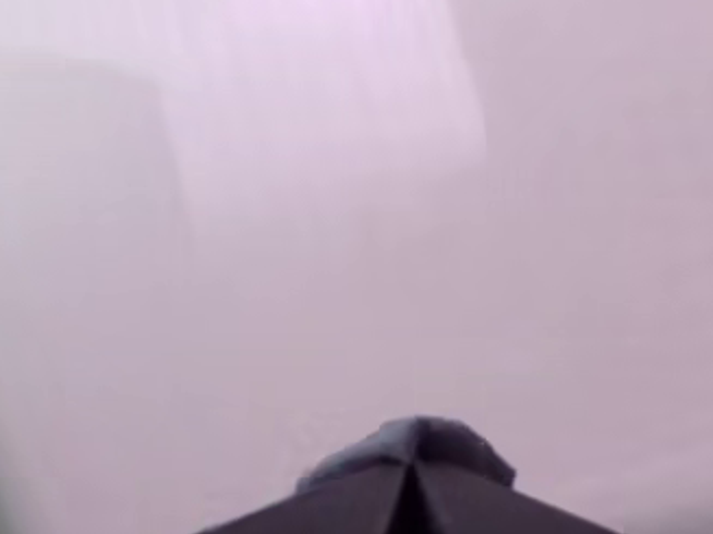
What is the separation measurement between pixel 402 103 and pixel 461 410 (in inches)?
11.52

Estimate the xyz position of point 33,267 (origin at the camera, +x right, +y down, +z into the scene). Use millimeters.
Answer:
(-364, -1, 791)

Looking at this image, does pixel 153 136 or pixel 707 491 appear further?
pixel 153 136

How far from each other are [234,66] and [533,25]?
0.283m

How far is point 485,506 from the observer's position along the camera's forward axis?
74mm

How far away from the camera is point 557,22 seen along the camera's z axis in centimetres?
62.3

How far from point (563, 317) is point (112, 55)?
1.705 ft

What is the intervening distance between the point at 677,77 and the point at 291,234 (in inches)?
15.18

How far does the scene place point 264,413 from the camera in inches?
29.44

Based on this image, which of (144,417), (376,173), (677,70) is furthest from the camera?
(144,417)

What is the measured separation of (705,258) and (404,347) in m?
0.292

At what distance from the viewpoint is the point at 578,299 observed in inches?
25.91

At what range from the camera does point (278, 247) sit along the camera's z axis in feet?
2.354

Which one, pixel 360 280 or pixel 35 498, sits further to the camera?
pixel 35 498

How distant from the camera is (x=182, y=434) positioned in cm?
77.6

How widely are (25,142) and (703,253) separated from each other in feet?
2.320

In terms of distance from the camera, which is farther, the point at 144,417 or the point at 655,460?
the point at 144,417

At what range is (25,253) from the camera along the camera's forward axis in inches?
31.17

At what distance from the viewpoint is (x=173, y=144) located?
0.727m

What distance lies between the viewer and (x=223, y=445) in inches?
30.14

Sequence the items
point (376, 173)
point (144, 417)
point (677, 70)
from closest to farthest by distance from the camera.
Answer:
point (677, 70) → point (376, 173) → point (144, 417)

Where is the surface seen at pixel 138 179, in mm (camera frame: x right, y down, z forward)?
(-223, -89, 742)

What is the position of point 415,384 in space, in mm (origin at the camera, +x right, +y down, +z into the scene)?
(55, 112, 706)
